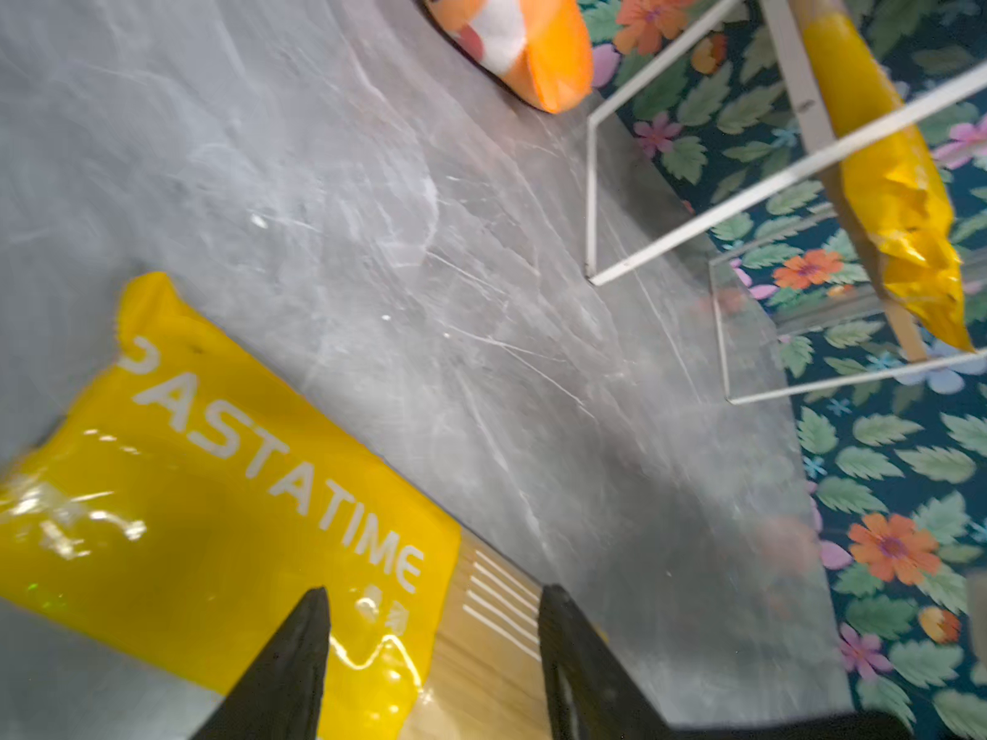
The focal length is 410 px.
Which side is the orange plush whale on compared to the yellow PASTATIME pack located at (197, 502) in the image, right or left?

right

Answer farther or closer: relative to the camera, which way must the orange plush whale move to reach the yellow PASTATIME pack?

closer

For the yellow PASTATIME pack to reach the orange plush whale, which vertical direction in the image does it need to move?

up

